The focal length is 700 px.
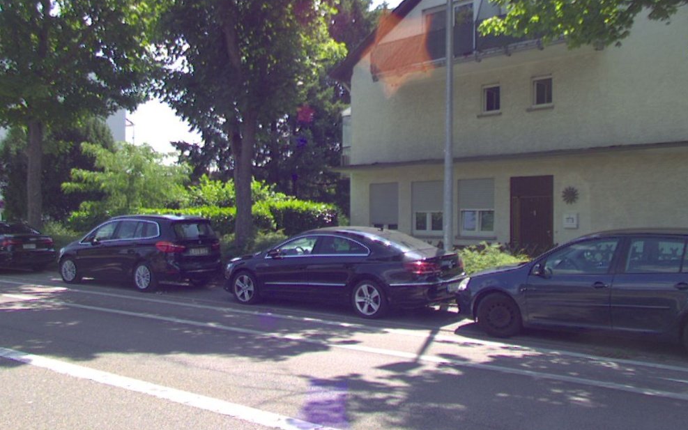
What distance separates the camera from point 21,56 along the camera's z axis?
2148 centimetres

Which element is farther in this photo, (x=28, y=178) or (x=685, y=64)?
(x=28, y=178)

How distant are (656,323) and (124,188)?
20299 millimetres

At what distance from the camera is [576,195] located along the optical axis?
1918 cm

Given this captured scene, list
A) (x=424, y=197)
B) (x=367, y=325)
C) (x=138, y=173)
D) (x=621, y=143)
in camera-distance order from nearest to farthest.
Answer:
(x=367, y=325) → (x=621, y=143) → (x=424, y=197) → (x=138, y=173)

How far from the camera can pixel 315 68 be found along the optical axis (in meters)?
16.4

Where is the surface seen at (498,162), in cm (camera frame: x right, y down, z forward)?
(428, -145, 1999)

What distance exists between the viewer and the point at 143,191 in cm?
2743

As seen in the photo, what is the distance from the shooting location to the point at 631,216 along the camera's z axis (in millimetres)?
18226

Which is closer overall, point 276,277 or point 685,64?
point 276,277

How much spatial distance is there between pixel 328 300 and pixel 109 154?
21165 millimetres

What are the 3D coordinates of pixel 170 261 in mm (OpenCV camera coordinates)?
(-3577, 927, 14028)

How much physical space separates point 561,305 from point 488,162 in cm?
1118

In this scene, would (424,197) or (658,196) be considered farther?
(424,197)

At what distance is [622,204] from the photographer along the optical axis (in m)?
18.4

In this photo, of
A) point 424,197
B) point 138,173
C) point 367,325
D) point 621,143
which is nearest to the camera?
point 367,325

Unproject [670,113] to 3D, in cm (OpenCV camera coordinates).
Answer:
(783, -239, 1761)

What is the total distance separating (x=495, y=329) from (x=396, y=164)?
12.4 metres

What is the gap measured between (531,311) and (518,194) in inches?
446

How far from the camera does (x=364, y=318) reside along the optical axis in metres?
11.2

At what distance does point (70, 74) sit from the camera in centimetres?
2329

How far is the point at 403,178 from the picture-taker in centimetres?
2317

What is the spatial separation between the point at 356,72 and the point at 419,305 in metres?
15.1
